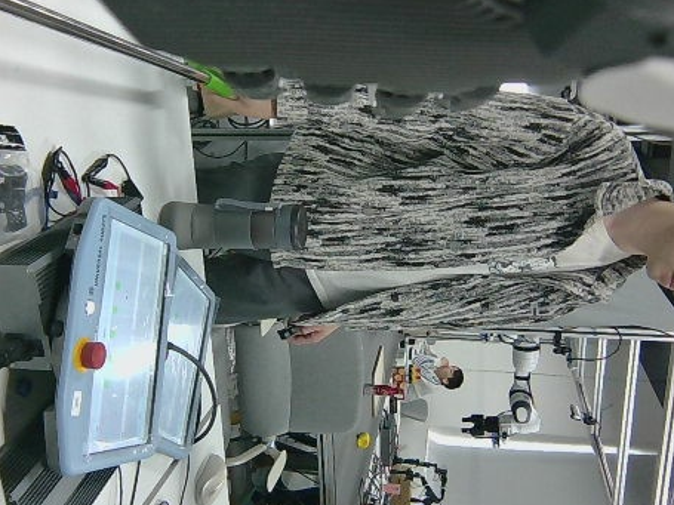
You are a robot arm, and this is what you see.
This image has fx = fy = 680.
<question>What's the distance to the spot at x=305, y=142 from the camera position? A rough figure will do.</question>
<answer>approximately 120 cm</answer>
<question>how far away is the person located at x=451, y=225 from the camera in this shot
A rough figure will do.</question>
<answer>approximately 113 cm</answer>
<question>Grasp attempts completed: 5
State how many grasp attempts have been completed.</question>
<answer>5 grasp attempts</answer>
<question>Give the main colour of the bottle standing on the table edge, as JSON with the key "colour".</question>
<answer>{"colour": "grey"}</answer>
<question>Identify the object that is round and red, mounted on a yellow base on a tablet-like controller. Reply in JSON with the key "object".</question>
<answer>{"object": "emergency stop button"}</answer>
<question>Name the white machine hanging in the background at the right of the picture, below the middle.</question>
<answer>A robot arm</answer>
